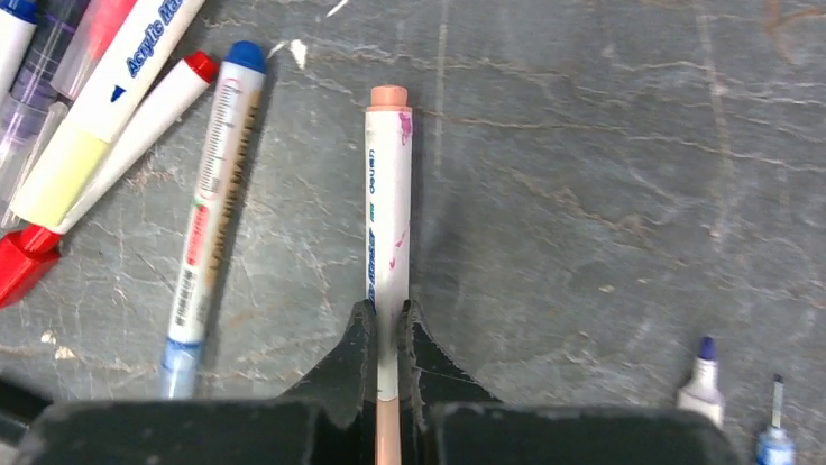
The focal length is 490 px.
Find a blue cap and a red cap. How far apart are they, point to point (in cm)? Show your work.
Blue cap: at (245, 56), depth: about 13.9 cm
Red cap: at (3, 277), depth: about 14.7 cm
Offset across the image: about 10.0 cm
Depth offset = 14.7 - 13.9 = 0.8 cm
Distance = sqrt(offset across the image^2 + depth offset^2) = sqrt(10.0^2 + 0.8^2) = 10.0 cm
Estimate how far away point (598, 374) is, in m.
0.17
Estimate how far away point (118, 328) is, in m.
0.16
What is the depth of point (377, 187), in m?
0.14
